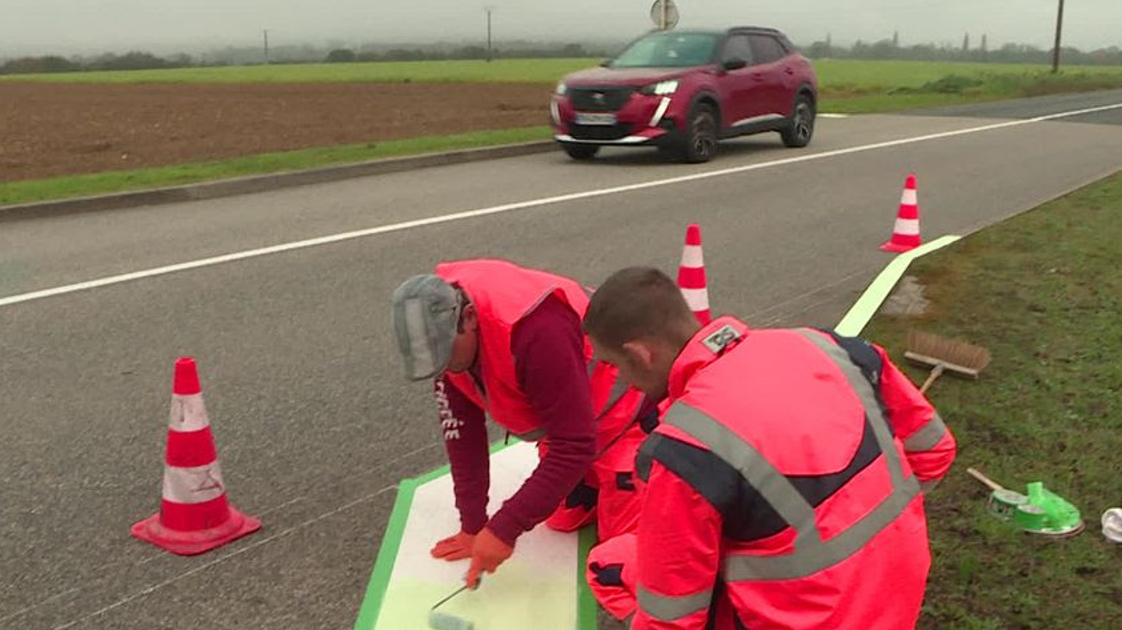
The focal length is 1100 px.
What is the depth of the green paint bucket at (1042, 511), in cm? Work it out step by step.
Edges: (995, 489), (1072, 533)
True span ≈ 29.5 cm
Span in the image = √((1072 - 995)² + (533 - 489)²) = 89 px
Distance = focal length × true span / span in the image = 1100 × 29.5 / 89 = 364.6 cm
